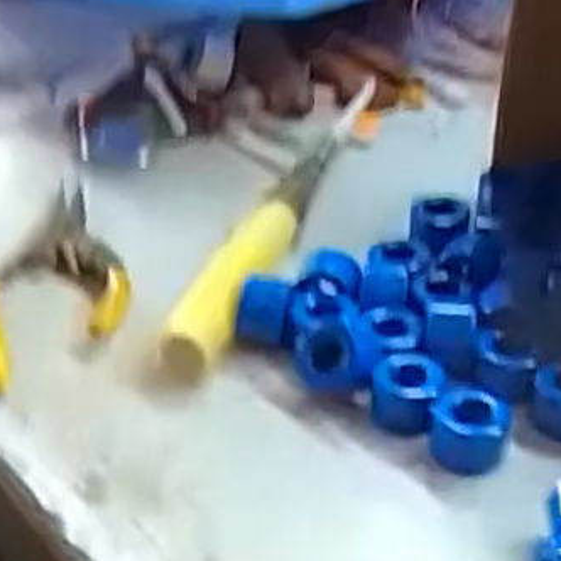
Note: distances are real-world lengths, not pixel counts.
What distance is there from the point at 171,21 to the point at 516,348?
43.0 centimetres

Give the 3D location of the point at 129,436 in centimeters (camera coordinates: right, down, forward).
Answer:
(-5.5, 5.7, 41.2)

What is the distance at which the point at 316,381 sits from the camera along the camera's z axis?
1.397 ft

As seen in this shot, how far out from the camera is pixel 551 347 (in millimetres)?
426

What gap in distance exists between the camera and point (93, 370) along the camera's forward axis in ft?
1.455

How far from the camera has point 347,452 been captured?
407 millimetres

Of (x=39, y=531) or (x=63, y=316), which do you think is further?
(x=63, y=316)

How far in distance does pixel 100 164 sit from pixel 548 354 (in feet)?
0.927

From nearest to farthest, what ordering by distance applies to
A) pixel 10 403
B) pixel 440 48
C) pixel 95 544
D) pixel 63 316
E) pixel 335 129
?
pixel 95 544 < pixel 10 403 < pixel 63 316 < pixel 335 129 < pixel 440 48

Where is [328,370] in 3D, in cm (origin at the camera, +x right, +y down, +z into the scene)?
(1.8, 3.4, 42.3)

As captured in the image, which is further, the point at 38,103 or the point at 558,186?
the point at 38,103

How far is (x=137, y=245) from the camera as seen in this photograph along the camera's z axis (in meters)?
0.622

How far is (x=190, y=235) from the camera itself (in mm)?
621

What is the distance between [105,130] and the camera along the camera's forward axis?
0.638 meters

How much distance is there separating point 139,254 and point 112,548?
0.278 meters

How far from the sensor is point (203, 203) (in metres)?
0.617

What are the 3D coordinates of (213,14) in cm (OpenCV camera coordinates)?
(-4.2, -16.7, 73.7)

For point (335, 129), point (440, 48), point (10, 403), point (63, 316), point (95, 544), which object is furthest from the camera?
point (440, 48)

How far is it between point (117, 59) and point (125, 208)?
148 mm

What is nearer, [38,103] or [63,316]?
[63,316]

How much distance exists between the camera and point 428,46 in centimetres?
70.4

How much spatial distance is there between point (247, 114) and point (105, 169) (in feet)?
0.285

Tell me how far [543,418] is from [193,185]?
0.267m
